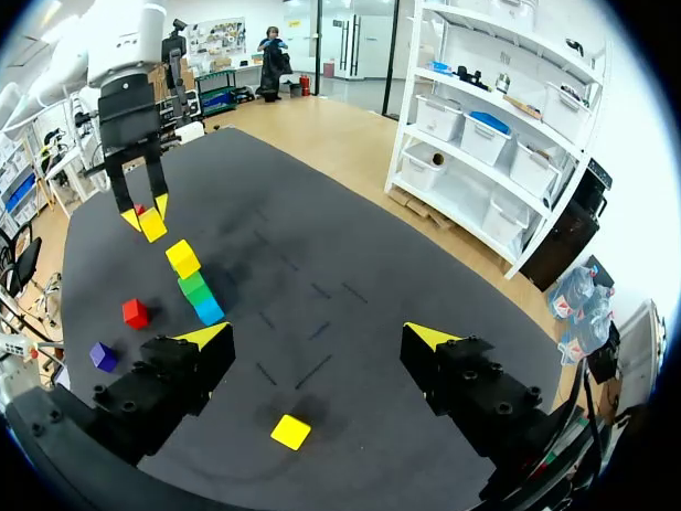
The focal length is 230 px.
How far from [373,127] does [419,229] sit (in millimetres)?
1809

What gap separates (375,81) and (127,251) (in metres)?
3.90

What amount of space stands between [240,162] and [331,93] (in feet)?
12.35

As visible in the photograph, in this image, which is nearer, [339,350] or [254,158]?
[339,350]

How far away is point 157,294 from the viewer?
0.915ft

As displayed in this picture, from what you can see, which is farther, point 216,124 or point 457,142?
point 216,124

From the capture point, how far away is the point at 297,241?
14.83 inches

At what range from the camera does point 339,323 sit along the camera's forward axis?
0.29m

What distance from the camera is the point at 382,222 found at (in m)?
0.42

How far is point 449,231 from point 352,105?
287.1 cm

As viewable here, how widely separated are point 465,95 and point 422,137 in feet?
1.85

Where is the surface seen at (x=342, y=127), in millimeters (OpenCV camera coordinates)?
(43, -1523, 2492)

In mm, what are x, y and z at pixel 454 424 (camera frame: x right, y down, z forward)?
(145, 211, 208)

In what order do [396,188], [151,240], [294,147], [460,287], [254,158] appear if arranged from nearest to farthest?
[151,240]
[460,287]
[254,158]
[396,188]
[294,147]

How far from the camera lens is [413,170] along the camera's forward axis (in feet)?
4.77

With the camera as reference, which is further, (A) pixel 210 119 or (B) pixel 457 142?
(A) pixel 210 119

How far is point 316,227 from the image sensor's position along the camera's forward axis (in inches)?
15.71

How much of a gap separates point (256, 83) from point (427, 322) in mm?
4625

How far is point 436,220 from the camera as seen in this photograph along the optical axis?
148.5 centimetres

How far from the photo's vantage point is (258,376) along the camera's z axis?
0.777 ft

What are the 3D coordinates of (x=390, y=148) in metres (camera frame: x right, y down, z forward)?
(0.535, -1.117, 2.238)

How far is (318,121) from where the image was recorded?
255.1cm

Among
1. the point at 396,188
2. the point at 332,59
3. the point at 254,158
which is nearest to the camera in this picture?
the point at 254,158
